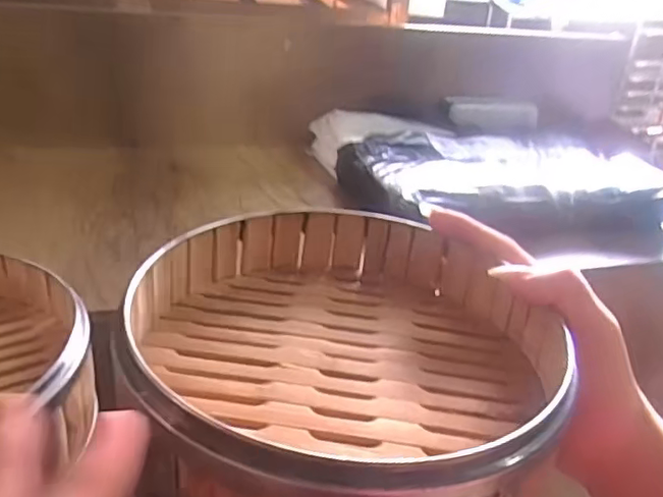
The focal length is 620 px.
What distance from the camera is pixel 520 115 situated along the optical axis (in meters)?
0.993

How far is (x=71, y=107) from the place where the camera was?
822mm

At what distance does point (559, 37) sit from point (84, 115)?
751mm

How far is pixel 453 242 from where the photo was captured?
1.219 ft

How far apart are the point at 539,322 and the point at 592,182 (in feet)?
1.534

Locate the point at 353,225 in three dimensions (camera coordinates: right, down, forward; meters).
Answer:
(0.014, -0.014, 0.392)

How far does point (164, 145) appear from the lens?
0.859 m

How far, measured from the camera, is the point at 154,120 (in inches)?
33.51

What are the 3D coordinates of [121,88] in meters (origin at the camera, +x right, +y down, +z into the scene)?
(-0.281, -0.215, 0.834)

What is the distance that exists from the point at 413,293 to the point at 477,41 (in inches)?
31.13

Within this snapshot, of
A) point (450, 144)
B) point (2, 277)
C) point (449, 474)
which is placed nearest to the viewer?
point (449, 474)

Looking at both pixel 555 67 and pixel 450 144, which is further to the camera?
pixel 555 67

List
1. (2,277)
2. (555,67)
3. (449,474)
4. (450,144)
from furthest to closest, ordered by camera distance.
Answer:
(555,67)
(450,144)
(2,277)
(449,474)

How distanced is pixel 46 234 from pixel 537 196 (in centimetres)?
51.6

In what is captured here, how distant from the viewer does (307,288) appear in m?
0.374

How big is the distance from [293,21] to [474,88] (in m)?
0.414

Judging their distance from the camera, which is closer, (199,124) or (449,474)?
(449,474)

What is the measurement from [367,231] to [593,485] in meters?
0.189

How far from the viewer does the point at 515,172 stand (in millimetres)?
744

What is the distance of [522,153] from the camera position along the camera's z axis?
32.43 inches

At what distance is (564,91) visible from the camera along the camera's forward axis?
1.045 metres

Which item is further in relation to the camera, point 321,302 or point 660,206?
point 660,206

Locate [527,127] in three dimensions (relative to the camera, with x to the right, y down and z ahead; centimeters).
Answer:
(31.3, -19.3, 98.5)
